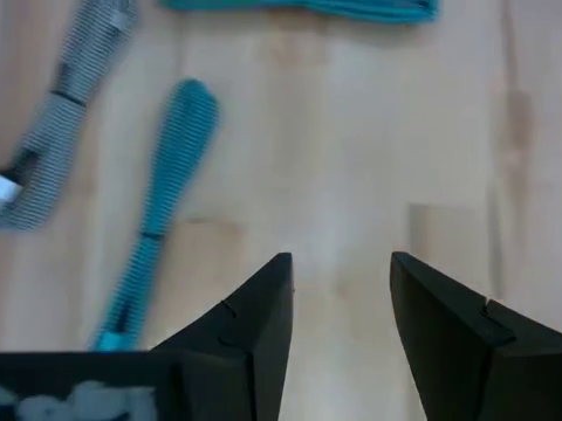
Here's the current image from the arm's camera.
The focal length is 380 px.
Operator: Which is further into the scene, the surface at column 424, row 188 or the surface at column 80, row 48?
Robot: the surface at column 80, row 48
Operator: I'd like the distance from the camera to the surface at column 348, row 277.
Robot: about 196 mm
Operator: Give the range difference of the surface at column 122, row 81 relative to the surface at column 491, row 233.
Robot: about 45 mm
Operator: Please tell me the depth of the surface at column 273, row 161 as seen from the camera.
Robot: about 211 mm
